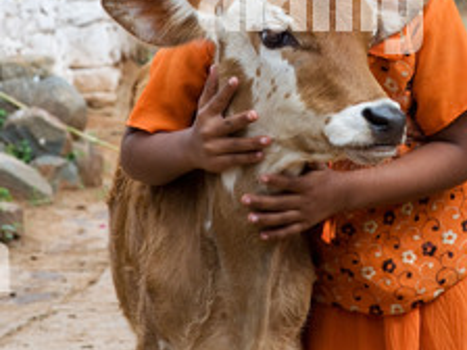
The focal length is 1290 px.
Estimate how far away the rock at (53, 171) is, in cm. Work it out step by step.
Opposite edges: (45, 155), (74, 189)
True size: about 28.9 cm
Apparent size = sqrt((74 - 45)^2 + (189 - 155)^2) = 45 px
Depth = focal length * true size / apparent size = 1290 * 28.9 / 45 = 828.5 cm
